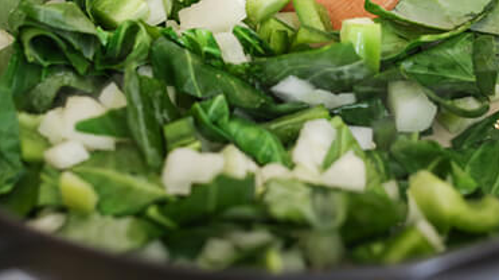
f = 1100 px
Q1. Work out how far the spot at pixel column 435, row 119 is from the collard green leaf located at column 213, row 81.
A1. Roughly 7.2 centimetres.

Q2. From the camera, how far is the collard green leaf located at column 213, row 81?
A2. That's 33.2 centimetres.

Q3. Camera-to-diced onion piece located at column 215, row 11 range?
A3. The camera is 35.5 centimetres from the diced onion piece located at column 215, row 11.

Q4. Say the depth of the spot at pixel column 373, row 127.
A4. Approximately 33.8 centimetres.

